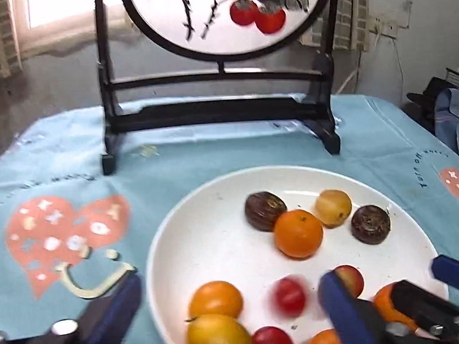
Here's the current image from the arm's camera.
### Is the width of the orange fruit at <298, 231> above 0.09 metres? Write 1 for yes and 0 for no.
0

